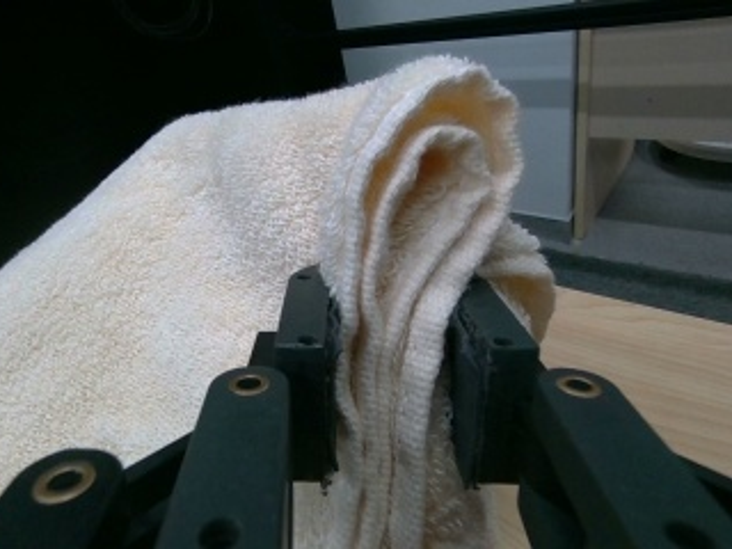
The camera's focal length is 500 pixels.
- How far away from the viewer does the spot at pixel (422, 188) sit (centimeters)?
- 9cm
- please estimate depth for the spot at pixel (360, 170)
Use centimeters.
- 8cm
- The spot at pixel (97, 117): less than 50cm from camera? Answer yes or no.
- no
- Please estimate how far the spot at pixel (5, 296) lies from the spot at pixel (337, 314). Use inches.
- 4in
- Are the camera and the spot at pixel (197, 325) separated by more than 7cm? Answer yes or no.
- yes
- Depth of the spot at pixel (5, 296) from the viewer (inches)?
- 5in
